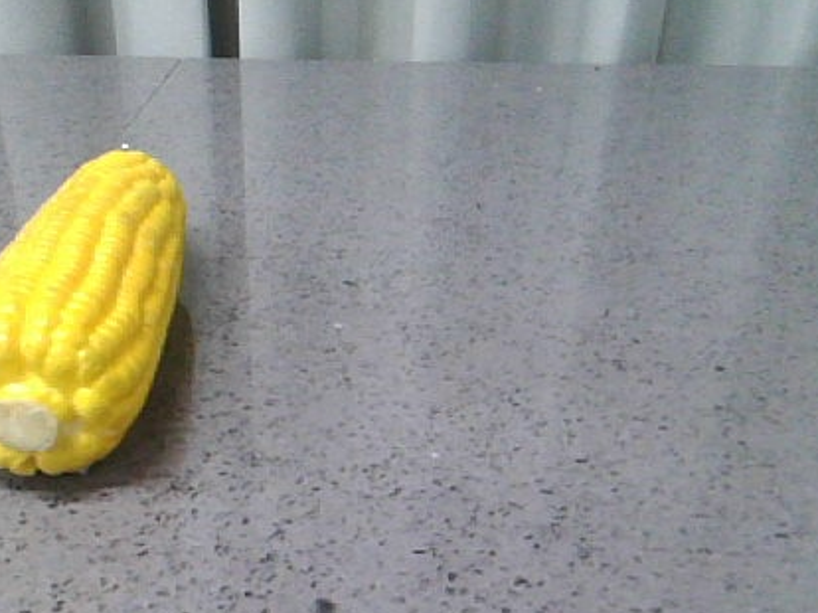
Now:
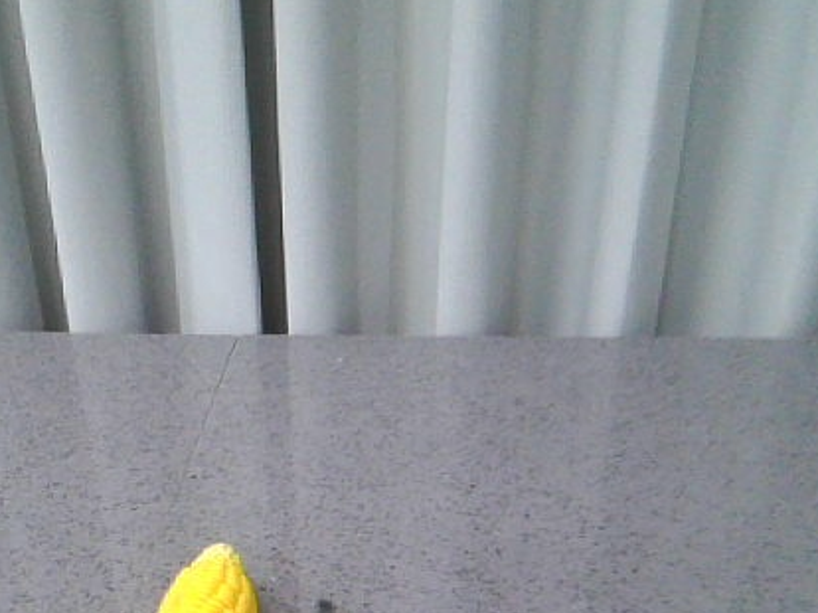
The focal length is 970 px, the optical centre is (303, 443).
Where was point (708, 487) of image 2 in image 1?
[723, 163]
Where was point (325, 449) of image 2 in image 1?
[278, 138]
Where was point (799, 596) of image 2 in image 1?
out of view
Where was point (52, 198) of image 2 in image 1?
out of view
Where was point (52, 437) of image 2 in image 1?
out of view
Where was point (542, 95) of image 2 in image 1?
out of view
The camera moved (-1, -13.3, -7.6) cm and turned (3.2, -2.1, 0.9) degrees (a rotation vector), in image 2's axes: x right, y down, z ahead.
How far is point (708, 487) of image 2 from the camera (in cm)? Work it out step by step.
In image 1: (723, 163)
Lens distortion: small
Without the rotation = (723, 163) rotated by (-3.2, 2.1, -0.9) degrees = (755, 210)
Shift in y = 210 - 487 = -277 px
Pixels from centre = 210 - 443 = -233 px
Depth = (focal length * move down - pixels from centre * move ahead) / shift = (970 * (-13.3) - (-233) * (-7.6)) / (-277) = (-12901 - 1770.8) / (-277) = -14671.8 / (-277) = 53.0 cm
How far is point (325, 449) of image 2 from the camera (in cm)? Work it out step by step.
In image 1: (278, 138)
Lens distortion: small
Without the rotation = (278, 138) rotated by (-3.2, 2.1, -0.9) degrees = (309, 197)
Shift in y = 197 - 449 = -252 px
Pixels from centre = 197 - 443 = -246 px
Depth = (focal length * move down - pixels from centre * move ahead) / shift = (970 * (-13.3) - (-246) * (-7.6)) / (-252) = (-12901 - 1869.6) / (-252) = -14770.6 / (-252) = 58.6 cm
